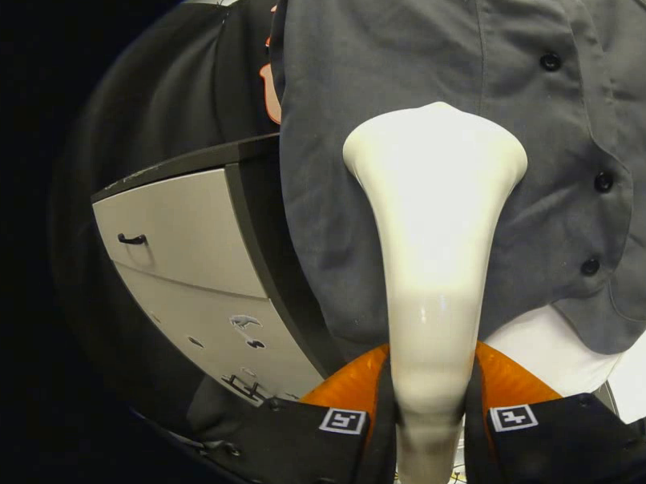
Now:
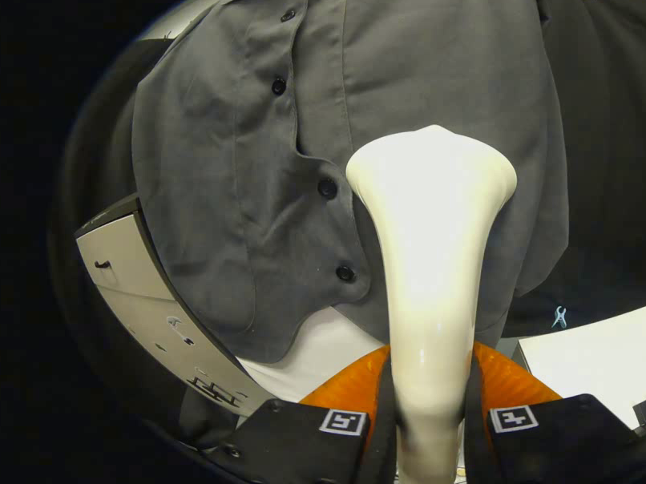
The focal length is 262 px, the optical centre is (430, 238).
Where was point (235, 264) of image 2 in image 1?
hidden
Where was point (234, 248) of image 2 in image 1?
hidden
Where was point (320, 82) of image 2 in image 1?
[600, 80]
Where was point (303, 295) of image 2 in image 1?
[534, 290]
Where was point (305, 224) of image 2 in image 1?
[579, 214]
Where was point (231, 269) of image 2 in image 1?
hidden
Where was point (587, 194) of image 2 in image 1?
hidden
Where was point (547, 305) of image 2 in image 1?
hidden
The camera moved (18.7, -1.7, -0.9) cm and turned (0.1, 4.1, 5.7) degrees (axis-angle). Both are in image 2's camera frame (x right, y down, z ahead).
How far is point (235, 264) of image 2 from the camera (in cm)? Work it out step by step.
Match in image 1: hidden, so can't triangulate
Estimated depth ≈ 20.2 cm
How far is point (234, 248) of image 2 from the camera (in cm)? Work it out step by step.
Match in image 1: hidden, so can't triangulate
Estimated depth ≈ 19.8 cm
